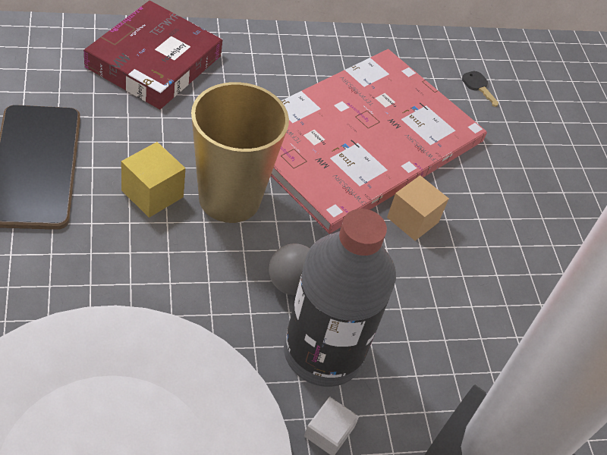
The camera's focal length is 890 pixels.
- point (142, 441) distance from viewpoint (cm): 64.3
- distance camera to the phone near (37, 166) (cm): 78.2
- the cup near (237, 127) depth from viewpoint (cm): 77.5
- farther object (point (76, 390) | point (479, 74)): point (479, 74)
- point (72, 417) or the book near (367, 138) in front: point (72, 417)
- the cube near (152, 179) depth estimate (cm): 75.2
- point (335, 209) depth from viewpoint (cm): 79.5
